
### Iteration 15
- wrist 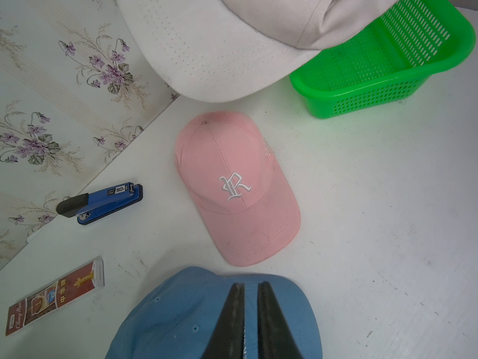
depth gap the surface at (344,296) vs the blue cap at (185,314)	1.5 inches.
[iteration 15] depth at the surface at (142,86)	20.1 inches.
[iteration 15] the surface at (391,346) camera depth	9.8 inches.

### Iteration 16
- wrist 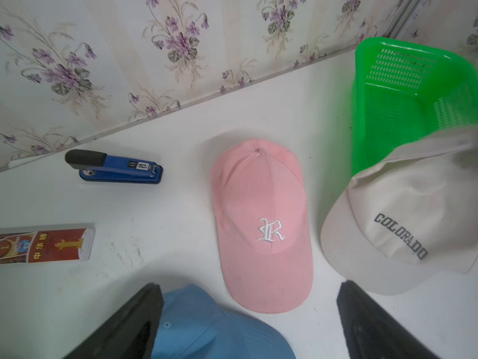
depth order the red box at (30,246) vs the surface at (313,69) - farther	The surface at (313,69).
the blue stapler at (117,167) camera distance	14.9 inches.
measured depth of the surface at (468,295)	13.0 inches.
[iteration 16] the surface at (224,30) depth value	16.6 inches.
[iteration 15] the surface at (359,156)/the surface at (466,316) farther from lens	The surface at (359,156).
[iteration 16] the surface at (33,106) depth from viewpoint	15.4 inches.
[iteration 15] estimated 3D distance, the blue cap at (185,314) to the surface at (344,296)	8.6 inches.
